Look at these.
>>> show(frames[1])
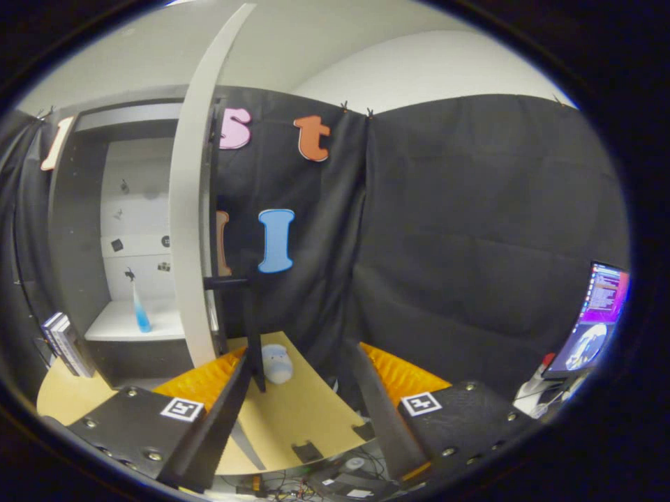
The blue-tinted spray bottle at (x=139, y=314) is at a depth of 371 millimetres.
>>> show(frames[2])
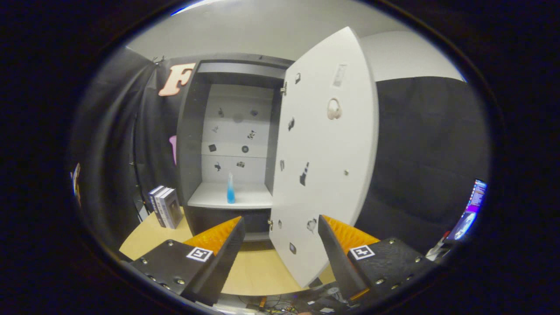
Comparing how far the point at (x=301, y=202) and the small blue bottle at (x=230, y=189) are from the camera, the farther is the small blue bottle at (x=230, y=189).
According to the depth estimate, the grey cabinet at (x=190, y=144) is 498 millimetres from the camera.
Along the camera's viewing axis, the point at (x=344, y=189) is 214 millimetres out.
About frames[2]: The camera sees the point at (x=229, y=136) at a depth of 709 millimetres.
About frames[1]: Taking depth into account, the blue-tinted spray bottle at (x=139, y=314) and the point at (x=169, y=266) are 256 millimetres apart.
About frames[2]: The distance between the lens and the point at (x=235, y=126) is 709 millimetres.
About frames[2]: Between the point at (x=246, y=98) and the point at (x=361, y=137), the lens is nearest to the point at (x=361, y=137).
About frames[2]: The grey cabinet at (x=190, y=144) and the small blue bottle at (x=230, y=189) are 270 millimetres apart.
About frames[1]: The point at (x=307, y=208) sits 1067 millimetres from the camera.
